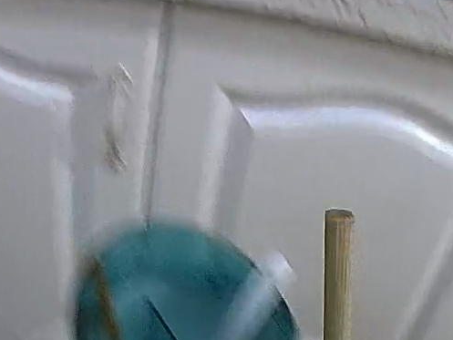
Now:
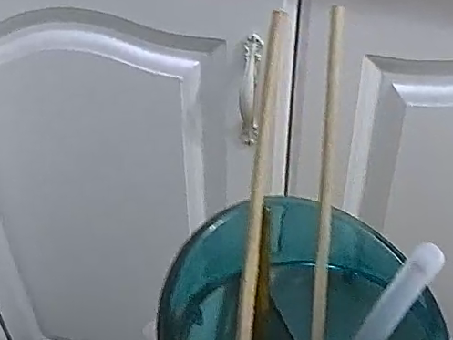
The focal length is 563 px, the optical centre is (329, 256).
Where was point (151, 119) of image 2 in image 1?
[25, 143]
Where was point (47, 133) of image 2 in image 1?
out of view
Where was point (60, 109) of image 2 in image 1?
out of view
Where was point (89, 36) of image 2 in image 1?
out of view
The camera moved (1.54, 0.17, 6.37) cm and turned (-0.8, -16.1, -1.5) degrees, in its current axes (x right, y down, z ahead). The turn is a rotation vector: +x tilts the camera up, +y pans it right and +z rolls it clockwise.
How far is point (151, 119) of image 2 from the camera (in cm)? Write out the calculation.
In image 1: (25, 143)
Lens distortion: too large to triangulate
Depth by eye ≈ 51.6 cm
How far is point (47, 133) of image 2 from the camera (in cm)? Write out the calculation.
In image 1: out of view, so can't triangulate
Depth by eye ≈ 54.1 cm
